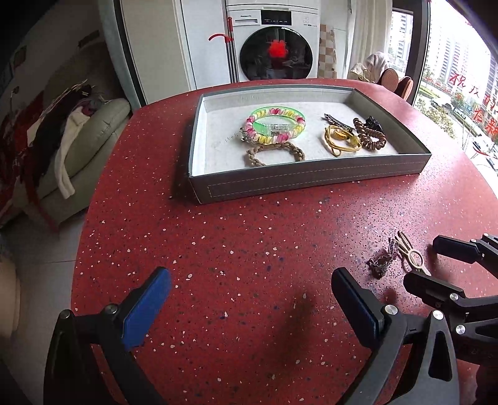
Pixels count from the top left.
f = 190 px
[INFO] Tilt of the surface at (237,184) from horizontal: 89°
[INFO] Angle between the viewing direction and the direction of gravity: 39°
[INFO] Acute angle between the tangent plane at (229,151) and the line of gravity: 89°
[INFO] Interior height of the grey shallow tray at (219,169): 3 centimeters
